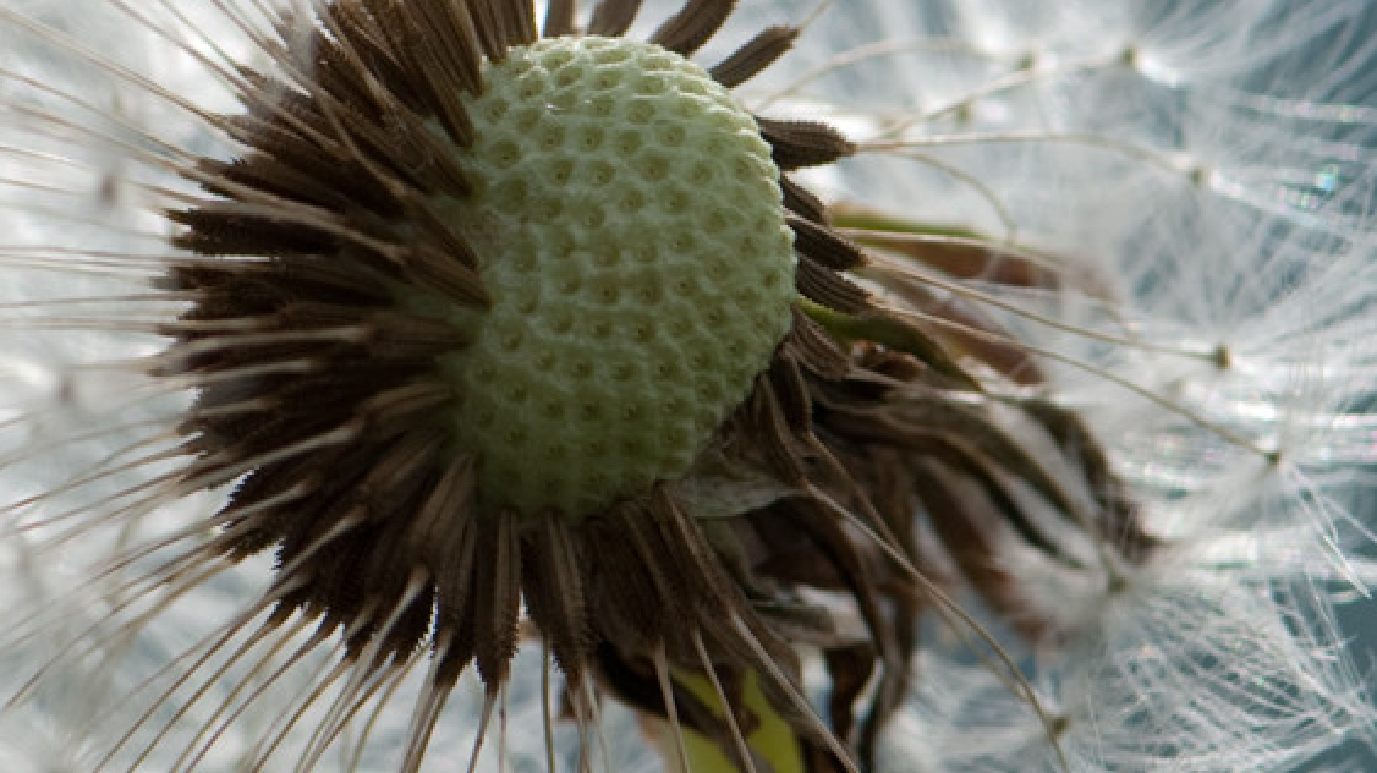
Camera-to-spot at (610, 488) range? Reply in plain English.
The distance from the camera to the spot at (610, 488) is 6.5 centimeters.
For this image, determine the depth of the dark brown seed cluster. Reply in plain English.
The dark brown seed cluster appears at a camera distance of 6.6 centimeters.
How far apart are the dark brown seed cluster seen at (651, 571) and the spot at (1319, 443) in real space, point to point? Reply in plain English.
The Euclidean distance from the dark brown seed cluster seen at (651, 571) to the spot at (1319, 443) measures 1.4 centimeters.
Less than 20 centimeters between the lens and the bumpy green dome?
yes
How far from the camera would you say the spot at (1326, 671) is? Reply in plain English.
From the lens, the spot at (1326, 671) is about 7.3 centimeters away.
